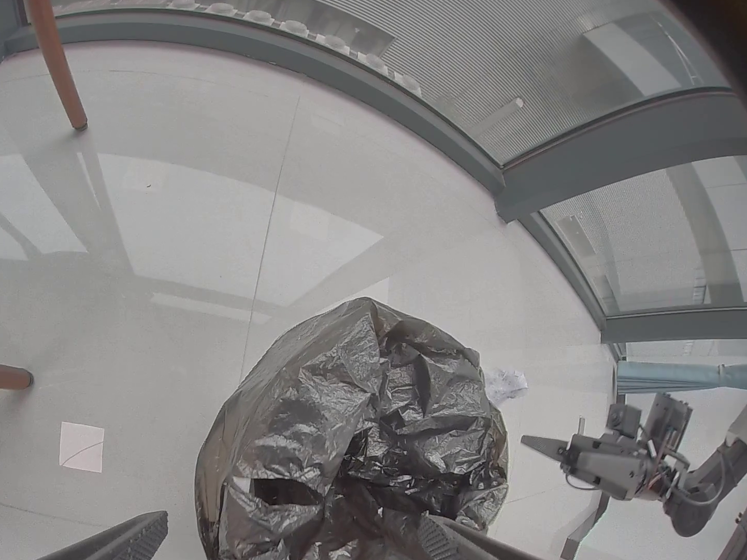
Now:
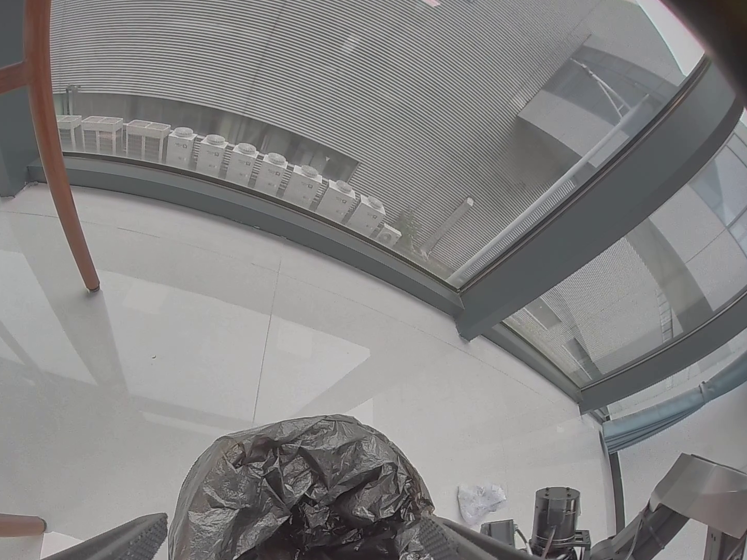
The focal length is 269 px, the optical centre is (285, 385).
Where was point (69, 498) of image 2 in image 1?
[56, 345]
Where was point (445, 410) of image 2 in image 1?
[475, 284]
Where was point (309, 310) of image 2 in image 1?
[333, 148]
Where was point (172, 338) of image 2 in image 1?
[172, 166]
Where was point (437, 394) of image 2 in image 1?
[469, 266]
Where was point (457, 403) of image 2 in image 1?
[487, 281]
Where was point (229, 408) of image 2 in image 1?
[237, 238]
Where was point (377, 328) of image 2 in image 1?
[410, 182]
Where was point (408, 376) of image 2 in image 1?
[440, 238]
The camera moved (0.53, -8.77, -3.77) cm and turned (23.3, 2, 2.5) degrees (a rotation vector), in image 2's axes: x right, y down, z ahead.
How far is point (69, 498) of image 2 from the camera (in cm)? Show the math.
In image 1: (56, 345)
Lens distortion: too large to triangulate
Depth by eye ≈ 30.0 cm
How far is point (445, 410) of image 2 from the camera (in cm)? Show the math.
In image 1: (475, 284)
Lens distortion: too large to triangulate
Depth by eye ≈ 62.1 cm
